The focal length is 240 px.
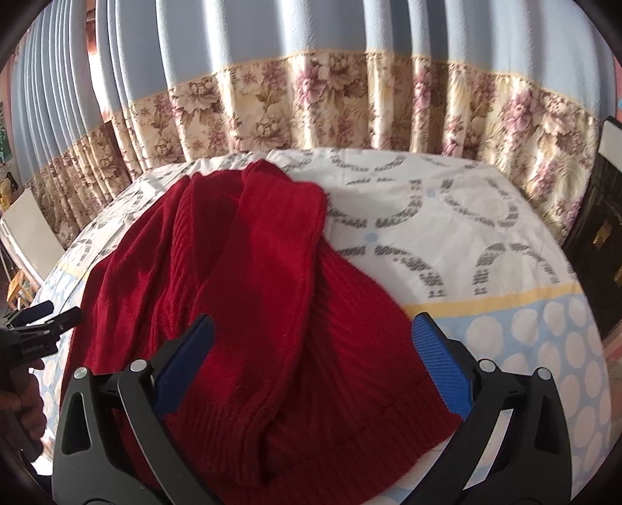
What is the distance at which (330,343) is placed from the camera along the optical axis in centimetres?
18.2

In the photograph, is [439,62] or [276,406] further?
[439,62]

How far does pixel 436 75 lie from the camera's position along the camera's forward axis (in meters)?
0.448

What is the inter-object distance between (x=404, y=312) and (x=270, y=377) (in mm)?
125

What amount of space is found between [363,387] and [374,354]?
0.028 metres

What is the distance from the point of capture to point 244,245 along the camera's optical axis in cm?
27.4

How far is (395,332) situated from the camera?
0.178 m

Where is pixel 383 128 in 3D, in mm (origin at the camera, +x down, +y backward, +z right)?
(-321, -565, 193)

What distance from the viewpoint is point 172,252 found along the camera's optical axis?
0.259 m

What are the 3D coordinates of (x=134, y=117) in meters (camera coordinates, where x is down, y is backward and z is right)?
(-0.488, -0.613, -0.660)

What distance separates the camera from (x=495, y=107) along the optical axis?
42.7 centimetres

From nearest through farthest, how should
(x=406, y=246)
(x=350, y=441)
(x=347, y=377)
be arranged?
(x=350, y=441)
(x=347, y=377)
(x=406, y=246)

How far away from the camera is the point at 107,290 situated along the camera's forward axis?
0.224 metres

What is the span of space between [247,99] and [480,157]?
718 millimetres

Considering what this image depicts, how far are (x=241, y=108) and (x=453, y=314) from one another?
2.361ft

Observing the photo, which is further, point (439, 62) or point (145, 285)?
point (439, 62)

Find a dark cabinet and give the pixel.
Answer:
[599, 233]

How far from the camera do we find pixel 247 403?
0.436ft
